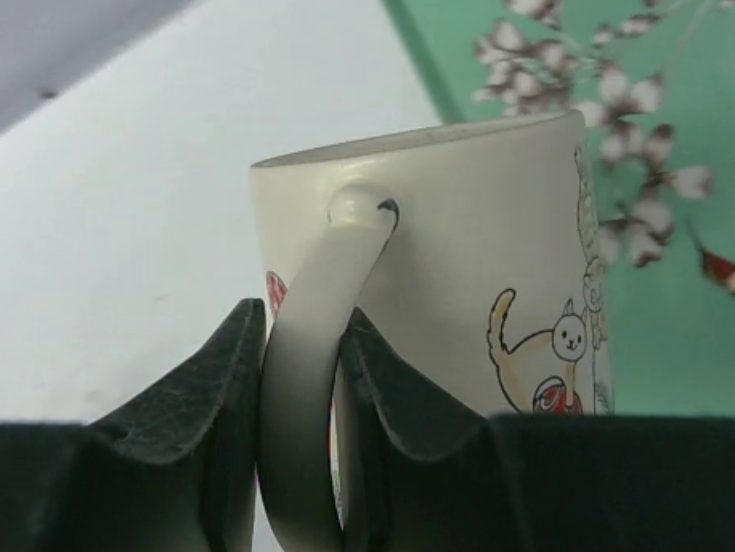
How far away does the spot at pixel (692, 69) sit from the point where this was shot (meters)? Close to 0.34 meters.
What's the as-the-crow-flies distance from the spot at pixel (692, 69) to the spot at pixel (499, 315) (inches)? About 10 inches apart.
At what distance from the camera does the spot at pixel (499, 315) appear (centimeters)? Somewhere near 16 centimeters.
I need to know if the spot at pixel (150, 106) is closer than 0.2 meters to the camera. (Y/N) N.
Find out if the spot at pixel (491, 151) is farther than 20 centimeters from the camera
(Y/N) N.
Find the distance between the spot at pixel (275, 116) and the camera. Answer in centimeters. The spot at pixel (275, 116) sits about 44 centimeters away.
